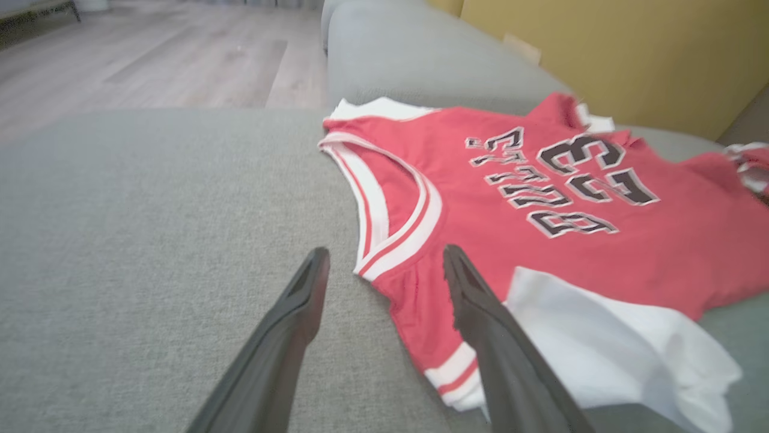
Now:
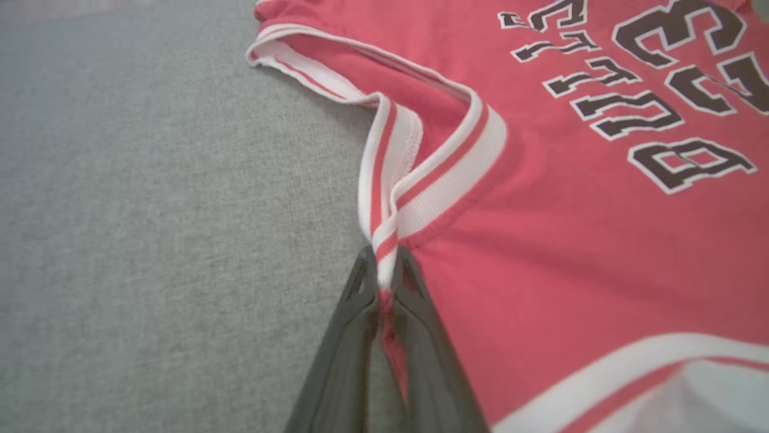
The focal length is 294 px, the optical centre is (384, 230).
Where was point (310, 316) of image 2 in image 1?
[341, 268]
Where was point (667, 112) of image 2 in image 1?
[562, 197]
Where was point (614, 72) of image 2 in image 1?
[532, 174]
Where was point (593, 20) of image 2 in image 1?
[526, 145]
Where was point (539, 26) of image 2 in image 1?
[491, 147]
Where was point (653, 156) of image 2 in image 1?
[544, 217]
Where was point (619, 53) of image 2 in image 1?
[539, 164]
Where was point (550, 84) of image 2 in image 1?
[489, 177]
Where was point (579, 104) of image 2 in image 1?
[504, 188]
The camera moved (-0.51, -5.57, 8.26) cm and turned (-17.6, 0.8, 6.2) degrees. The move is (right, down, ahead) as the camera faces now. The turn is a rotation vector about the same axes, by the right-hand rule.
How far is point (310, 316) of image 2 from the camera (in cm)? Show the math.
Same point in image 1: (341, 268)
Lens distortion: small
Without the rotation = (341, 268) rotated by (17.6, -0.8, -6.2) degrees = (336, 182)
Parallax in y = 182 - 316 = -134 px
Pixels from centre = 182 - 230 = -48 px
Depth = (focal length * move down - pixels from centre * move ahead) / parallax = (294 * (-5.57) - (-48) * 8.26) / (-134) = (-1637.58 - (-396.48)) / (-134) = -1241.1 / (-134) = 9.3 cm
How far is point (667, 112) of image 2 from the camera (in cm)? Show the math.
Same point in image 1: (562, 197)
Lens distortion: too large to triangulate
Depth by eye ≈ 14.2 cm
